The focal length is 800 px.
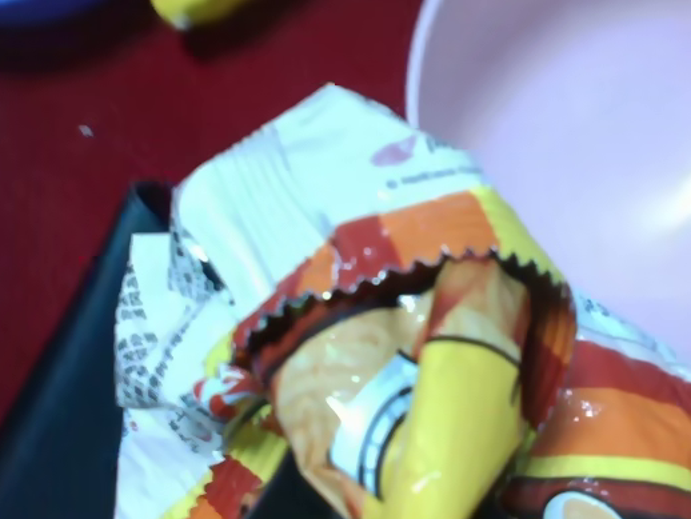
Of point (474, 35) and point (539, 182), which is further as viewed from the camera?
point (539, 182)

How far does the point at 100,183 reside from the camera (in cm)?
31.2

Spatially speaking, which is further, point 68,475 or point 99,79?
point 99,79

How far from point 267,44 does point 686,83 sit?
0.156m

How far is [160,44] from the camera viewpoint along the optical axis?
309 mm

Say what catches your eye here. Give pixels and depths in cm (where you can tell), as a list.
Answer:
- bag (414, 367)
- pink bowl (603, 116): 30.0 cm

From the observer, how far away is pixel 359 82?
12.09 inches

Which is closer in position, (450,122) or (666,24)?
(450,122)

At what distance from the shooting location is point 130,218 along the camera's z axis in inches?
10.94

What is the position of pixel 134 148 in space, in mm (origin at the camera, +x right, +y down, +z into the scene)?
(-82, -43, 311)

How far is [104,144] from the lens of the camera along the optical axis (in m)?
0.311

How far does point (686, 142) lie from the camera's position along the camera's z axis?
29.8 cm

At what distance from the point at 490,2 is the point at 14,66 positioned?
18.4cm

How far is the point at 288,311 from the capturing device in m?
0.088

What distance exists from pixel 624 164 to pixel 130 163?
0.615ft

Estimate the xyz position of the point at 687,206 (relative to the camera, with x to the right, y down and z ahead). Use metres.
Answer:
(0.125, -0.020, 0.298)

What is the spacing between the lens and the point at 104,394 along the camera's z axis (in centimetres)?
27.9

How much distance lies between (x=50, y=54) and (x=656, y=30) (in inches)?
8.95
